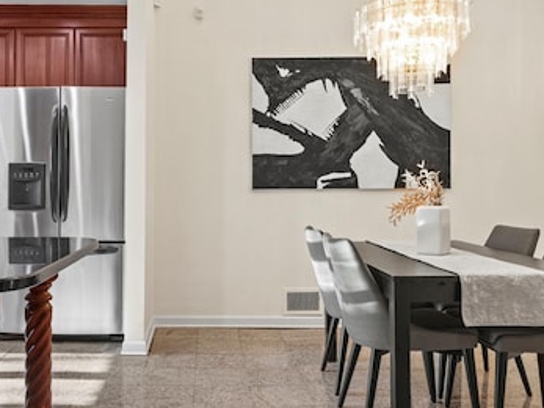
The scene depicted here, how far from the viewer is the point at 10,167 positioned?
471 cm

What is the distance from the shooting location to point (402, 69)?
4046mm

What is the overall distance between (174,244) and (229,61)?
1.50 meters

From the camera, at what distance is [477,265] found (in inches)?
126

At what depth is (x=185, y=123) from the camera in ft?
17.9

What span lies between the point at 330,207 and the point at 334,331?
152 centimetres

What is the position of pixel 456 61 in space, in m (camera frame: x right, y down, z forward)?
(1.45, -1.12, 5.61)

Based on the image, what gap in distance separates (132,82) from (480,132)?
2.78 meters

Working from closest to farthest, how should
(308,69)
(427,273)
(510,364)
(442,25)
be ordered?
(427,273) → (442,25) → (510,364) → (308,69)

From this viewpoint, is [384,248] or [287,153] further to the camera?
[287,153]

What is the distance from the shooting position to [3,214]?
474cm

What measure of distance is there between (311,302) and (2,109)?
8.99ft

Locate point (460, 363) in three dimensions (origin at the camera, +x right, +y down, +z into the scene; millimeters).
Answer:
(1149, 975, 4470)

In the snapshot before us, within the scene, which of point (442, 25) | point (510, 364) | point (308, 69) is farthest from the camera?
point (308, 69)

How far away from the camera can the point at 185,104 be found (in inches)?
215

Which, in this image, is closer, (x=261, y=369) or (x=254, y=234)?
(x=261, y=369)

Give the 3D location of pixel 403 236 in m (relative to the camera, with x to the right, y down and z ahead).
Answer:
(1.03, 0.25, 5.64)

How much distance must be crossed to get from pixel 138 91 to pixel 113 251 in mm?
1112

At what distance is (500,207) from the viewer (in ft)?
18.6

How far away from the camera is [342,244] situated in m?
3.07

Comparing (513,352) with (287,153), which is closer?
(513,352)

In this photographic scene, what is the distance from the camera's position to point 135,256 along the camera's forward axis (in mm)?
4649

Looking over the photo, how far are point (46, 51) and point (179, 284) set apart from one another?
6.84 feet
